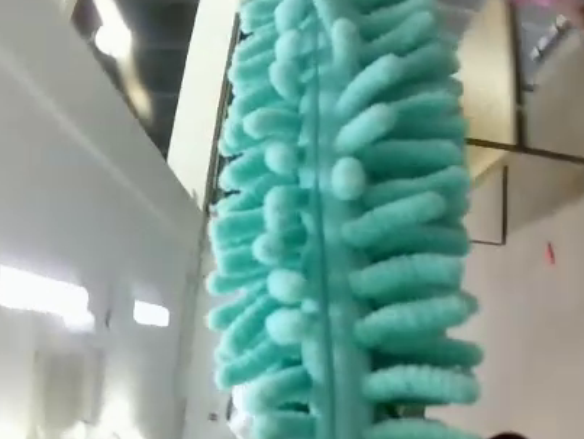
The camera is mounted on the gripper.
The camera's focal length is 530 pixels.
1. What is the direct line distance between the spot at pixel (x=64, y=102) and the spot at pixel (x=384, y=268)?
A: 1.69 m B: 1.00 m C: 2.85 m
C: 2.85 m
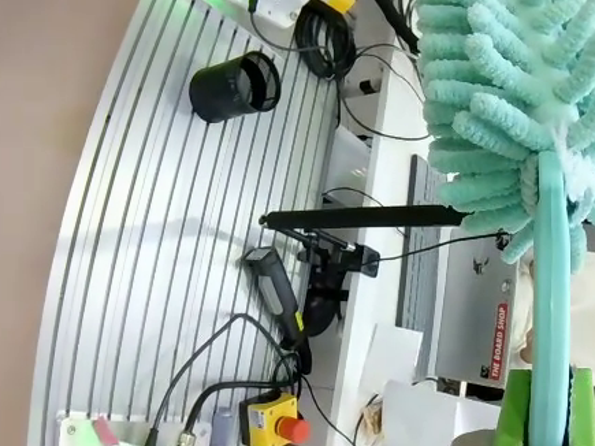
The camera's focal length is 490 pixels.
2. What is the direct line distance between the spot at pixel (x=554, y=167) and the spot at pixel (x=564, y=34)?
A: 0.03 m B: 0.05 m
B: 0.05 m
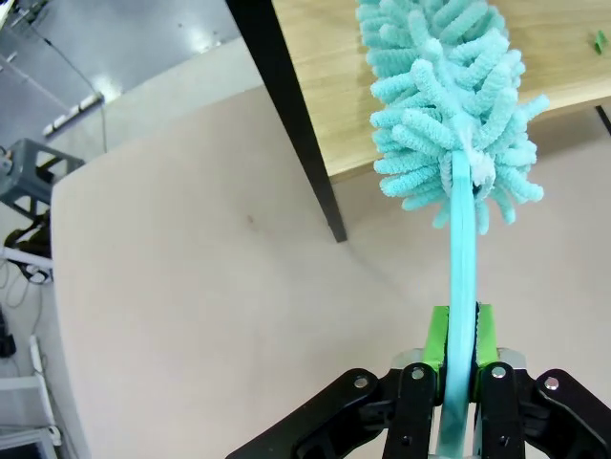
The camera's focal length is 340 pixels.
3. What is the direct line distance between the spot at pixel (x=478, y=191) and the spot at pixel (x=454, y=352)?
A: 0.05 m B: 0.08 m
B: 0.08 m
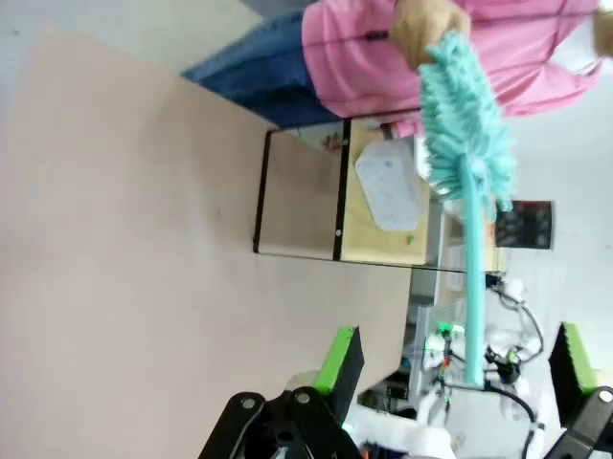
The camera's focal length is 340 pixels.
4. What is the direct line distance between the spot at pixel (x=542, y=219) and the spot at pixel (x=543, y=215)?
0.01 m
